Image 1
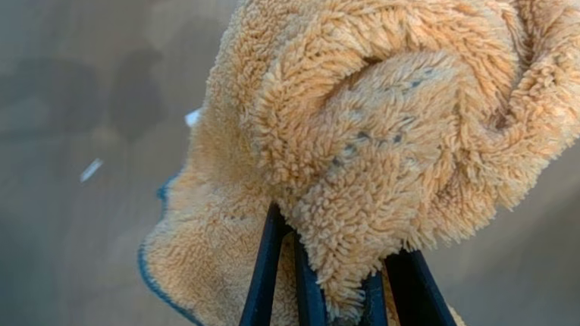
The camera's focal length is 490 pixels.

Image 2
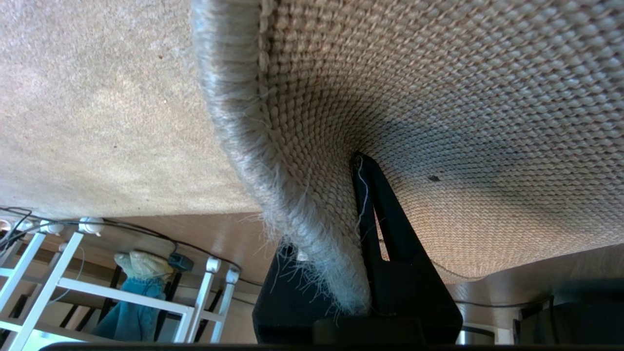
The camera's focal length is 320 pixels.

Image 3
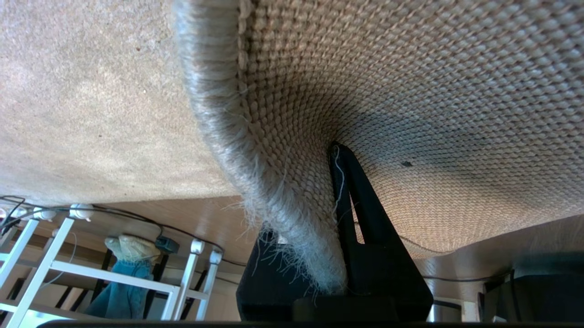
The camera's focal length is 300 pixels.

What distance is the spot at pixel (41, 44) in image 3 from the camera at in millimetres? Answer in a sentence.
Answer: It's roughly 239 millimeters from the lens.
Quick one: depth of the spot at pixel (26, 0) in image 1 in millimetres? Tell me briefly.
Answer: 300 millimeters from the camera.
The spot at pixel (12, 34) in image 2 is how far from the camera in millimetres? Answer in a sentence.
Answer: It's roughly 233 millimeters from the lens.
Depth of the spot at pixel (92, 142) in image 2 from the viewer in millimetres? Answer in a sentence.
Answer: Its depth is about 382 millimeters.
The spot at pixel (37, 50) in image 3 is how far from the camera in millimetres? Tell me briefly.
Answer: Looks like 245 millimeters.
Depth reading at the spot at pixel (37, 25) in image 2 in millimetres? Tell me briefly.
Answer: Roughly 222 millimeters.
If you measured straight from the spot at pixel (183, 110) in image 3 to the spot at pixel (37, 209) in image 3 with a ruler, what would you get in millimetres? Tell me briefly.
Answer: 848 millimeters or so.
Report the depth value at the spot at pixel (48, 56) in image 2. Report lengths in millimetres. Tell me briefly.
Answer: Depth: 250 millimeters.
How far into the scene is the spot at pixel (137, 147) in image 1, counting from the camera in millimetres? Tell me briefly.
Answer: Somewhere near 356 millimeters.
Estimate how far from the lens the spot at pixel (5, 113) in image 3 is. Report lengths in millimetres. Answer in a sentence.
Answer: I'd estimate 358 millimeters.
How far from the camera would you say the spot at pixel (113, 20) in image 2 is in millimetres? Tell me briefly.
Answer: Roughly 208 millimeters from the viewpoint.
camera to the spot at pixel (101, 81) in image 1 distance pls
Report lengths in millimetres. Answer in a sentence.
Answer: I'd say 330 millimeters.
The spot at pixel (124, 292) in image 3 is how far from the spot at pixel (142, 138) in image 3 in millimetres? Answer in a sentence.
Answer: That's roughly 1024 millimeters.
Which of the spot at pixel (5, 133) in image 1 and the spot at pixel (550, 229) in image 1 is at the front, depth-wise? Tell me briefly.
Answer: The spot at pixel (5, 133) in image 1, I think.
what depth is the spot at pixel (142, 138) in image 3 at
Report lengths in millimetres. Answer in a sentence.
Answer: The spot at pixel (142, 138) in image 3 sits about 372 millimeters away.
